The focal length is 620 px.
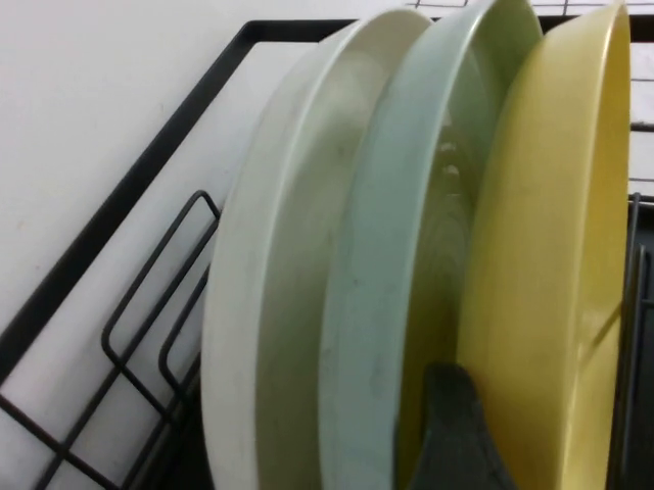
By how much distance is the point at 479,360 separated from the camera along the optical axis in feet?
0.363

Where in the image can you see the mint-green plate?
(393, 264)

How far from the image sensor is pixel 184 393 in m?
0.327

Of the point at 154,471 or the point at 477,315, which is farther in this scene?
the point at 154,471

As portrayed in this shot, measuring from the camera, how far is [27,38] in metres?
0.219

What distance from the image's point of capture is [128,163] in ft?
0.895

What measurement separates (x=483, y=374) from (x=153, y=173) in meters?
0.215

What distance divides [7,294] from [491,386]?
0.189 meters

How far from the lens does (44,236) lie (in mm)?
239

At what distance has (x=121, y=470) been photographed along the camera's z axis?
297 mm

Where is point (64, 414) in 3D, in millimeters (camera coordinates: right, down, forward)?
(-111, 69, 262)

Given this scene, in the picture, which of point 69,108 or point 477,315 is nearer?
point 477,315

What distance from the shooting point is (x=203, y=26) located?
12.01 inches

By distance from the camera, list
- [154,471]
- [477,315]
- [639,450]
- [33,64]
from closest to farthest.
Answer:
[477,315] < [33,64] < [639,450] < [154,471]

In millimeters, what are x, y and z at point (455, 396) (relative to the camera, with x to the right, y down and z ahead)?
(20, 23, 97)

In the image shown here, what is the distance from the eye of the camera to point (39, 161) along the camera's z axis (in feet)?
0.760

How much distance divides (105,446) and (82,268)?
87mm

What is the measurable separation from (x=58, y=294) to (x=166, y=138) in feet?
0.286
